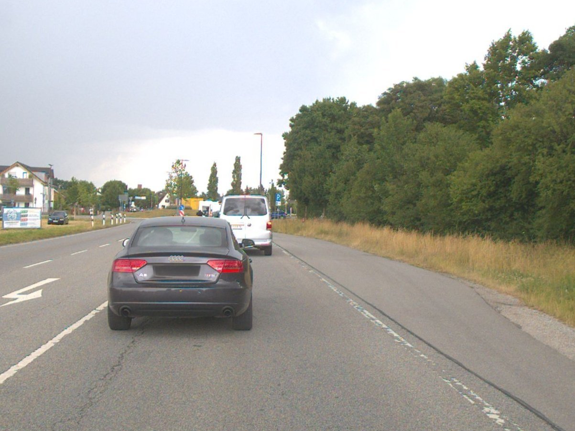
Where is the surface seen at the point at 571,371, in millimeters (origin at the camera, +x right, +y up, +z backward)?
(2804, -1472, -7782)

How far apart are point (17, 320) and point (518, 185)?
25.2 m

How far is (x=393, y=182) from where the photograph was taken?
46.6 m

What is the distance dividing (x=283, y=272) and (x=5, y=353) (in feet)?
37.5

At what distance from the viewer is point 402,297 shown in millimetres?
14119

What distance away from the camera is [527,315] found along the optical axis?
1280 cm

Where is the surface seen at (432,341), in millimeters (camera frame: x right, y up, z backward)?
(1702, -1407, -9163)

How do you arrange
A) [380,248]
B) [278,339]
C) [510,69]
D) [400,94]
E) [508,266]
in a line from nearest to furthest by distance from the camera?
[278,339]
[508,266]
[380,248]
[510,69]
[400,94]

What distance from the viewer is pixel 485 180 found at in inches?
1321

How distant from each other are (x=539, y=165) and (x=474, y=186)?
7.10 m

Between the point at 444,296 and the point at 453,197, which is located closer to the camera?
the point at 444,296

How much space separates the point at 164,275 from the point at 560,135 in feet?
74.9

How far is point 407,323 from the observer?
1067 centimetres

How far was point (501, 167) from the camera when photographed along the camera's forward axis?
33769 mm

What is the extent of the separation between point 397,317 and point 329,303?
1.81 m

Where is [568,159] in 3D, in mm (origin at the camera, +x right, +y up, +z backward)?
(9537, 1822, -26681)

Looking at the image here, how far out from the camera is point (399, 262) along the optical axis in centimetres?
2513

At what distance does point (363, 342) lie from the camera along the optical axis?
29.7ft

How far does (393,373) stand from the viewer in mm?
7341

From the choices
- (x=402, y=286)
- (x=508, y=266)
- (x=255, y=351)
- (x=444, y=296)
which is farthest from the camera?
(x=508, y=266)

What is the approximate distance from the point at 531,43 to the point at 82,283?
42808mm

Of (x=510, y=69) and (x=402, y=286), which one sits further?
(x=510, y=69)

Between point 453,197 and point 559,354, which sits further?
point 453,197
